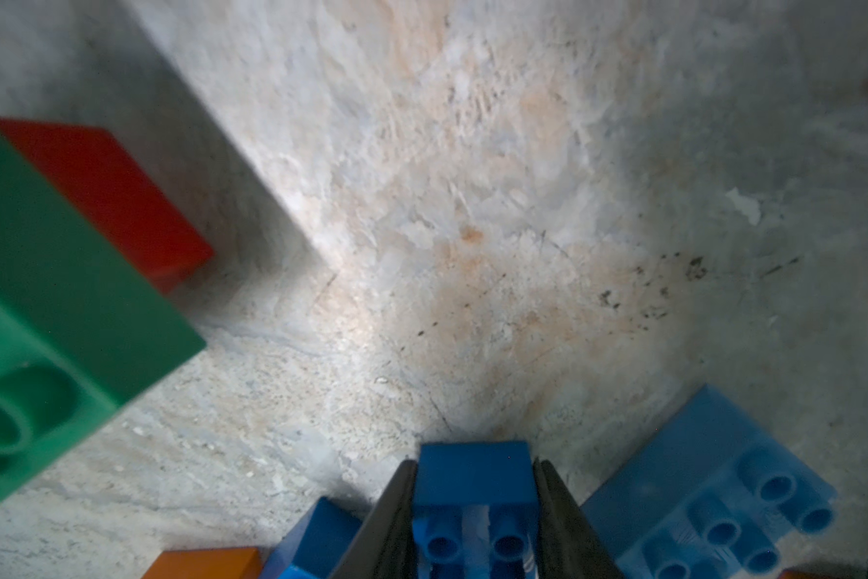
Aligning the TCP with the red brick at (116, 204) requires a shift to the left.
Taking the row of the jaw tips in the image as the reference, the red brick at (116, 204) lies above it.
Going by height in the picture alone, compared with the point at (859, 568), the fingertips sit higher.
